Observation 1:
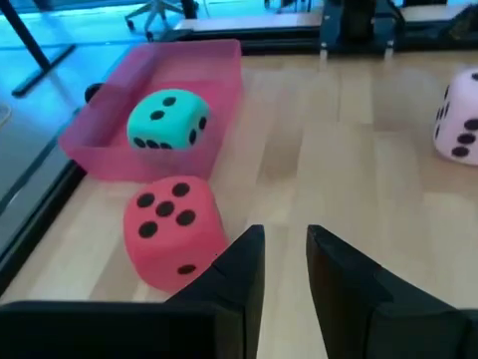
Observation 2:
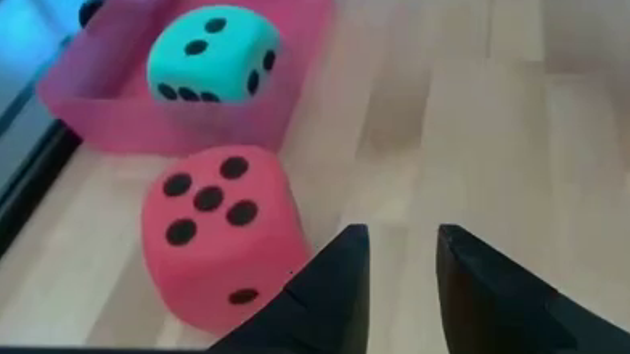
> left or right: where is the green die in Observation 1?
Left.
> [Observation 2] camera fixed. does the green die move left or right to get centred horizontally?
Right.
